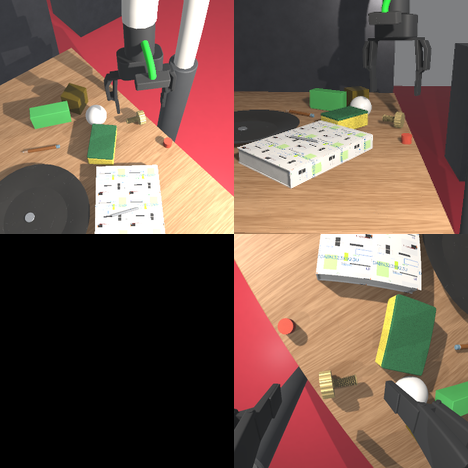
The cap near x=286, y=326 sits 8.2 in from the camera.
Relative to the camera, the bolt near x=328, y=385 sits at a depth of 8.1 in.
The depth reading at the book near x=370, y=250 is 7.7 in.
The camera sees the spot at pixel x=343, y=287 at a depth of 9.0 in.
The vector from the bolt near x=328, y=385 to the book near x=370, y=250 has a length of 7.4 in.
